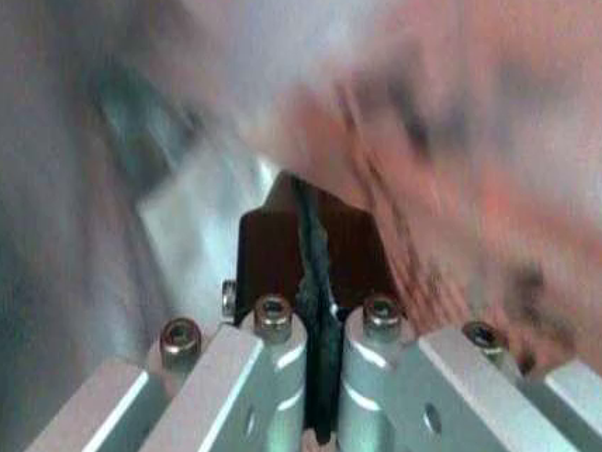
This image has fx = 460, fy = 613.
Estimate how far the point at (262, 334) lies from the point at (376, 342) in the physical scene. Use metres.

0.022 metres

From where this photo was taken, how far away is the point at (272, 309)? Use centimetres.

9.4 centimetres

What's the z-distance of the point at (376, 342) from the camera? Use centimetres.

9.2 centimetres

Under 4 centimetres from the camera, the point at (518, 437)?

No

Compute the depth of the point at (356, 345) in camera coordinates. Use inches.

3.6 inches

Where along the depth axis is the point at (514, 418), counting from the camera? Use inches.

2.6 inches

